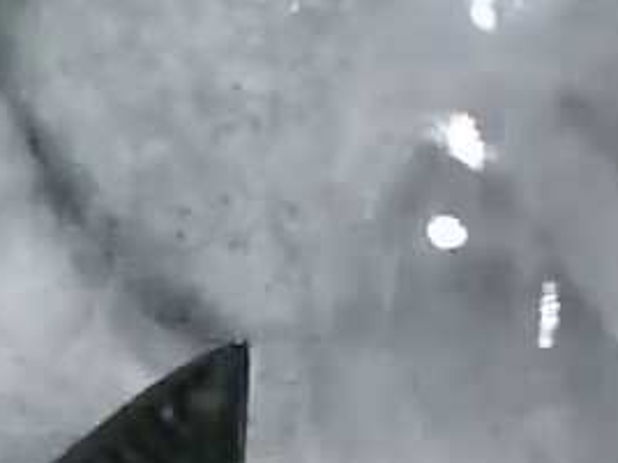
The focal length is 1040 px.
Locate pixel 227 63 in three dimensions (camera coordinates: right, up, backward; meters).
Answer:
(-0.010, 0.020, -0.124)

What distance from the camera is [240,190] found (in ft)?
0.430

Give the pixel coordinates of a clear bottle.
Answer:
(543, 219)

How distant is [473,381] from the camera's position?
0.463 feet

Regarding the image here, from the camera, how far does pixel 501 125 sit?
0.125 m

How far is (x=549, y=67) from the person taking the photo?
0.121 m

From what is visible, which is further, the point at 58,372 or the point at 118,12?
the point at 58,372

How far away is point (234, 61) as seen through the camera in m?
0.124

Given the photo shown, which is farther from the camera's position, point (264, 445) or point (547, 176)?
point (264, 445)

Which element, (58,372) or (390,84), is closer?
(390,84)

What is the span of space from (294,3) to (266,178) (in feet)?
0.073

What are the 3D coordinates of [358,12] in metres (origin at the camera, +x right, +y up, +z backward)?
(0.006, 0.025, -0.120)

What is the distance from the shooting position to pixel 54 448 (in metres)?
0.149

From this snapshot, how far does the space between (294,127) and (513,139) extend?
27mm

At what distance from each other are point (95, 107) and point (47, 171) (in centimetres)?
1.1

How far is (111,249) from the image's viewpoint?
136mm

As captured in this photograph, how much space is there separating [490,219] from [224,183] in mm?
34

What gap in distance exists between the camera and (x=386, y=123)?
4.96 inches
